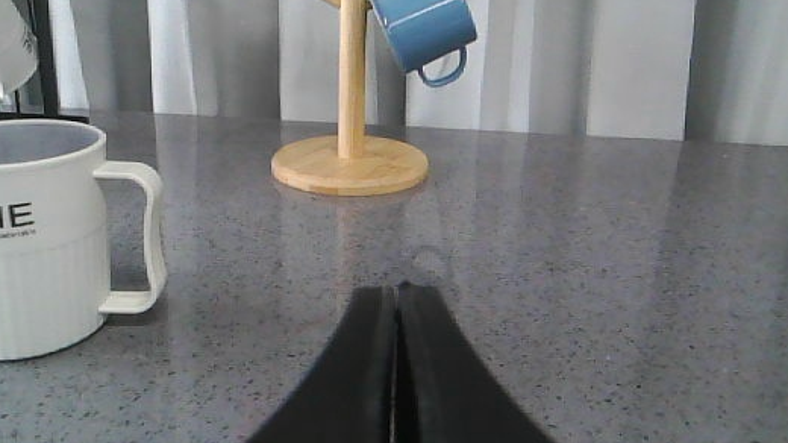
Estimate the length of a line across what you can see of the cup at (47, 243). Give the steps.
Real span: about 11.8 cm
Opposite edges: (28, 120), (64, 347)
Span in the image = sqrt((64 - 28)^2 + (347 - 120)^2) = 230 px
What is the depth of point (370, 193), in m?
0.578
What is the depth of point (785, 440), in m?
0.318
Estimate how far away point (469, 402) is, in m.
0.080
